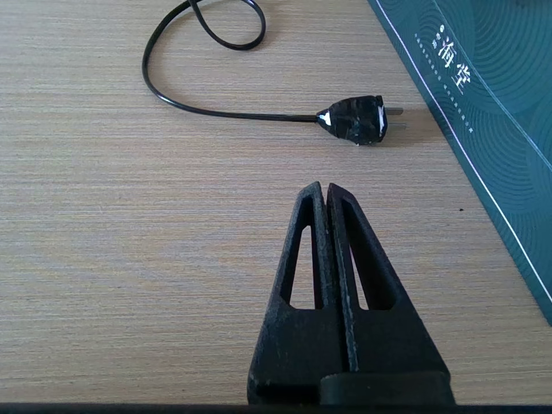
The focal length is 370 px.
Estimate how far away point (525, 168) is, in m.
0.199
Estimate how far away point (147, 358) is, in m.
0.184
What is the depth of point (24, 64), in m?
0.251
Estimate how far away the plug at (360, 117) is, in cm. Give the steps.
Physical size ≈ 3.6 cm
Opposite edges: (336, 103), (385, 132)
Size in pixels = √((385 - 336)² + (132 - 103)²) = 57 px
Distance = focal length × physical size / size in pixels = 370 × 3.6 / 57 = 23.4 cm
